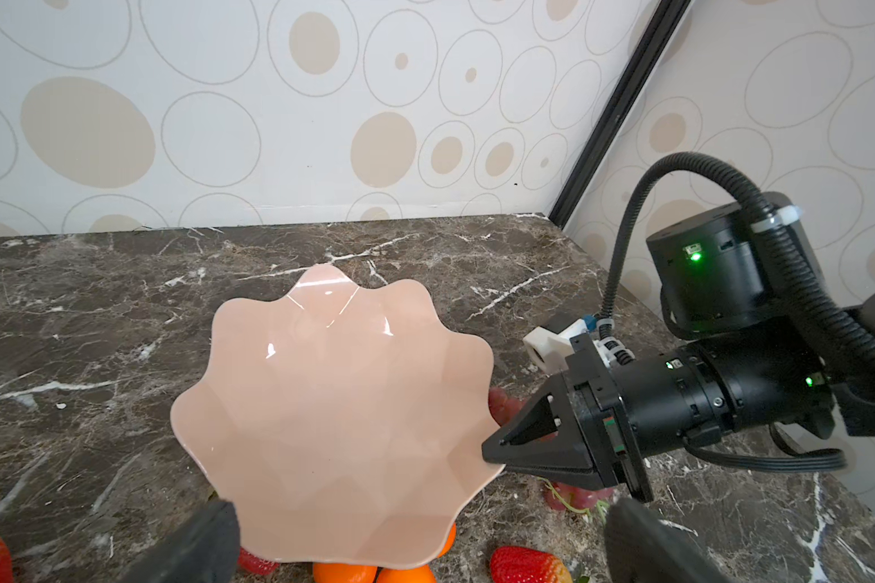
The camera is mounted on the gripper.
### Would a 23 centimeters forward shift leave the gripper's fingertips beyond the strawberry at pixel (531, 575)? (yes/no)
Yes

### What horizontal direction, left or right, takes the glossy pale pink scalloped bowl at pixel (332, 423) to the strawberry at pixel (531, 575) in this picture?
Right

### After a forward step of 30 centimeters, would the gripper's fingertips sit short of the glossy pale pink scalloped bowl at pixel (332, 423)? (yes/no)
No

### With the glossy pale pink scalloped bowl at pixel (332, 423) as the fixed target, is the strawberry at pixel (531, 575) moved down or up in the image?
Up

